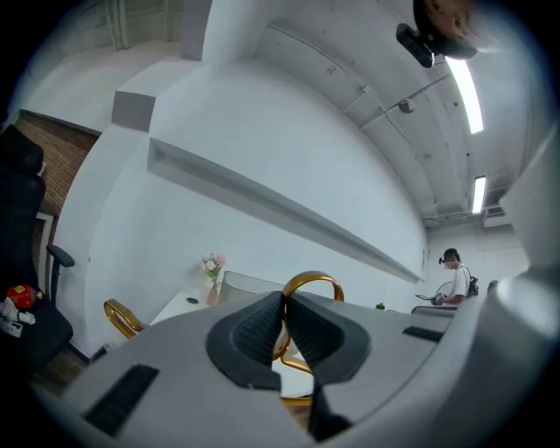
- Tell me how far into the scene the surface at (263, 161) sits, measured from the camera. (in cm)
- 75.0 cm
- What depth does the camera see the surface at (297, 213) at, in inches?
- 38.0 in
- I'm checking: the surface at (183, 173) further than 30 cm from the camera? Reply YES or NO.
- YES
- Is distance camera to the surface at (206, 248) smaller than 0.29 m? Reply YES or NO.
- NO
